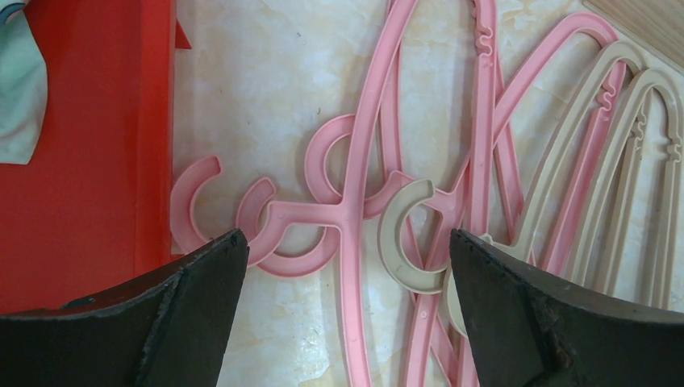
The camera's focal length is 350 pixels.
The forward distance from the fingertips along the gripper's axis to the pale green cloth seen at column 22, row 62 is 12.6 centimeters.
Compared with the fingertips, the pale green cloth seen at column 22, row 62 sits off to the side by 21.0 centimeters to the left.
